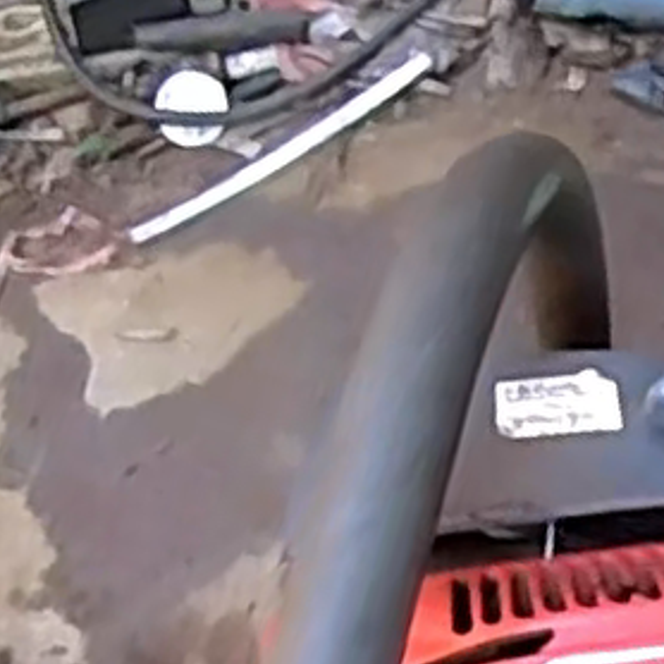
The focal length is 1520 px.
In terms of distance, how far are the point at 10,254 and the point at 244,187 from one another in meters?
0.096

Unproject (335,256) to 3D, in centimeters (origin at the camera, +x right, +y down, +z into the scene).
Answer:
(0.2, -3.0, 59.9)

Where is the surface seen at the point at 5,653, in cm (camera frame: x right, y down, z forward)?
(-10.9, 10.8, 51.6)

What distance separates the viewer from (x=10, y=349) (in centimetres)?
58.6

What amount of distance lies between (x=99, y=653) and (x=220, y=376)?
115 millimetres

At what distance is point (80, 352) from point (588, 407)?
25.0 centimetres

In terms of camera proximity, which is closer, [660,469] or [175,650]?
[660,469]

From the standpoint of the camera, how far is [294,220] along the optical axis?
608mm

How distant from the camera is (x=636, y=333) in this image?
0.568 meters

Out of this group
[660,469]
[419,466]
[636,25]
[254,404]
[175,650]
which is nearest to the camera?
[419,466]

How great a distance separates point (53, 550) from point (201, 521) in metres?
0.052

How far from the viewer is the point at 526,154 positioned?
15.16 inches

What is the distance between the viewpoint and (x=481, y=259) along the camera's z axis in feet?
1.075

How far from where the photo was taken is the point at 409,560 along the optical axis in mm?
290

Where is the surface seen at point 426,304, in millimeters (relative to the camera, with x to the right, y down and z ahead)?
(20, -6, 318)

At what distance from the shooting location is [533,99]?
0.634m

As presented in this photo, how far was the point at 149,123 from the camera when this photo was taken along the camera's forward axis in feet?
2.066

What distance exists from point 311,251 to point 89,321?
0.090m

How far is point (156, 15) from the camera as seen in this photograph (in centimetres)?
63.2

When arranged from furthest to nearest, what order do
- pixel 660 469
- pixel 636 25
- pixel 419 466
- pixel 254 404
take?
1. pixel 636 25
2. pixel 254 404
3. pixel 660 469
4. pixel 419 466

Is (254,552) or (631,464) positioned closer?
(631,464)

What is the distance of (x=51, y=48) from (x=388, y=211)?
15.8 cm
